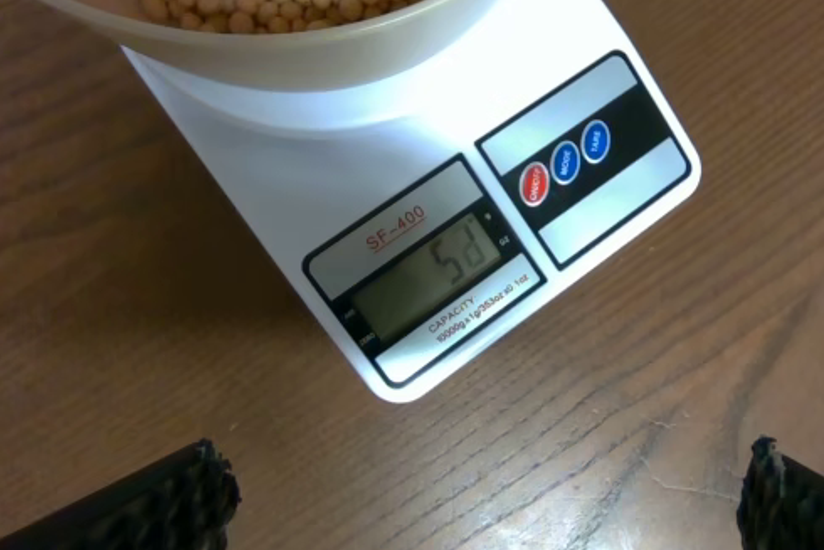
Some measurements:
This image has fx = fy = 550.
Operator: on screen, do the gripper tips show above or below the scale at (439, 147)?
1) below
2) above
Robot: 1
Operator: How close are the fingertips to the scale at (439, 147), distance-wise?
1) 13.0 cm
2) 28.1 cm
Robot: 1
